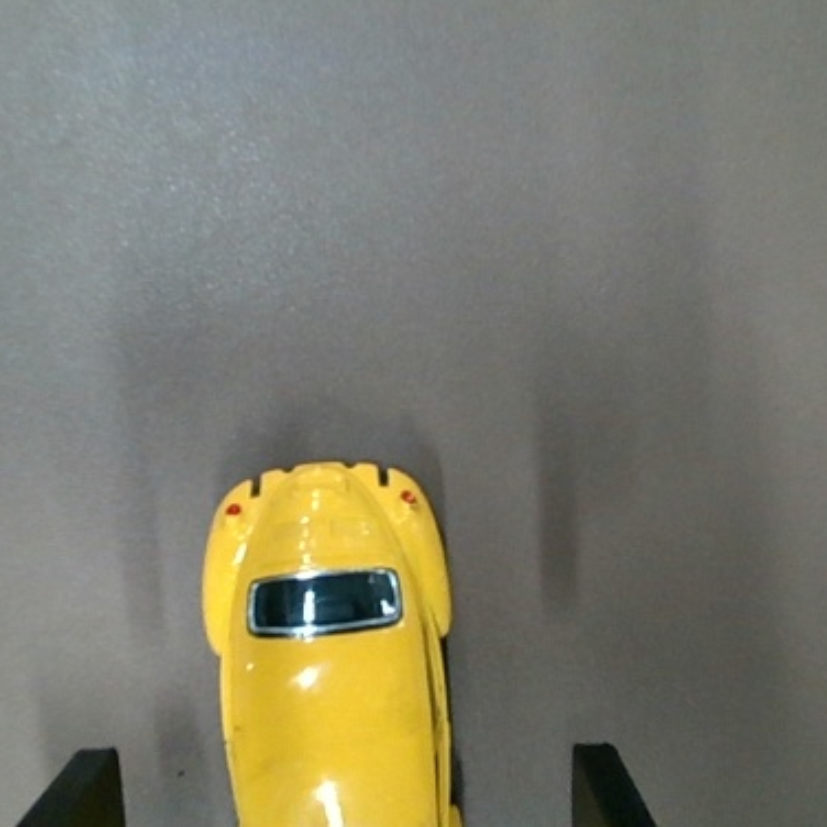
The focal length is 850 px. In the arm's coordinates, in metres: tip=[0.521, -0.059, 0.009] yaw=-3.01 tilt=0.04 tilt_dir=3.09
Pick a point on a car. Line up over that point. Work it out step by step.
Car: pixel (335, 737)
Spot straight below the gripper: (349, 764)
Gap right in the picture ≈ -0.002 m
Gap up in the picture ≈ 0.013 m
Picture right, in the arm's axes = (cos(yaw), sin(yaw)) = (cos(-3.01), sin(-3.01)) = (-0.991, -0.131)
Picture up, in the arm's axes = (-sin(yaw), cos(yaw)) = (0.131, -0.991)
Move = gap right · picture right + gap up · picture up = -0.002 · (-0.991, -0.131) + 0.013 · (0.131, -0.991) = (0.004, -0.013) m
Target = tip + move = (0.521, -0.059) + (0.004, -0.013) = (0.525, -0.072) m
Length of the move = √(0.004² + (-0.013)²) = 0.014 m
Already lined up (within 0.02 m)? 0.014 < 0.02, so yes
